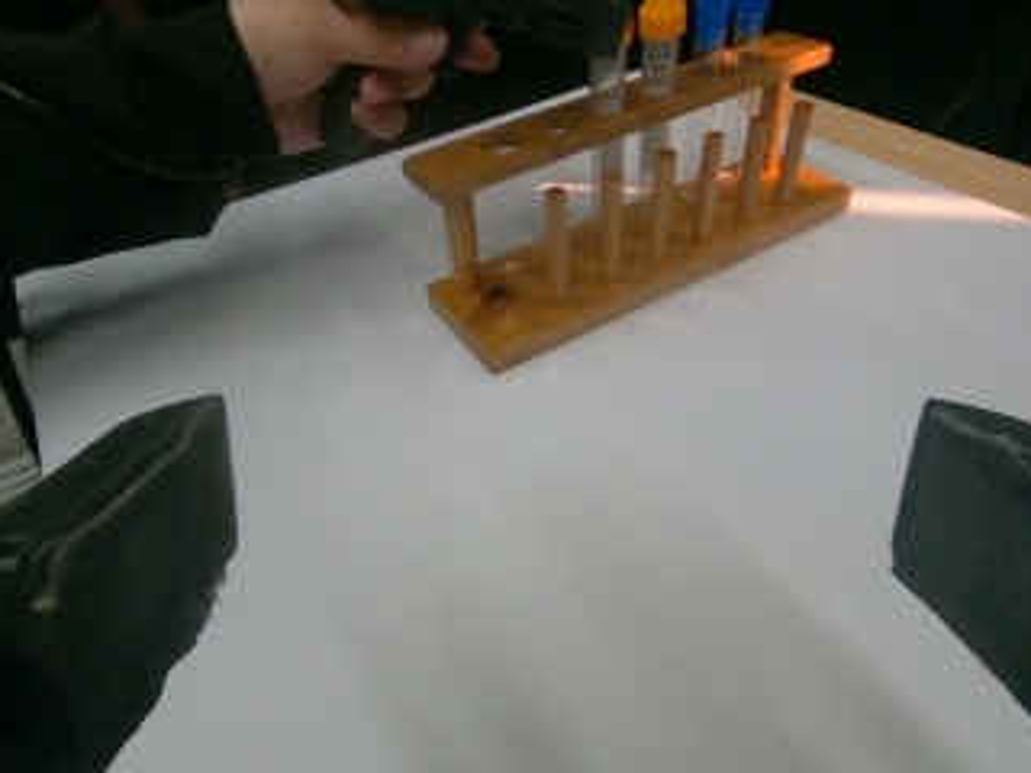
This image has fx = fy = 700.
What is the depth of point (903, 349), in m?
0.313
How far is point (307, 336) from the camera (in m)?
0.365
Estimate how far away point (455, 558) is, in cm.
25.6
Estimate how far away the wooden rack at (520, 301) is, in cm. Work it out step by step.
True span ≈ 19.3 cm
Edge pixels: (451, 265), (802, 137)
Span in the image = sqrt((802 - 451)^2 + (265 - 137)^2) = 374 px
Depth = focal length * true span / span in the image = 700 * 19.3 / 374 = 36.1 cm
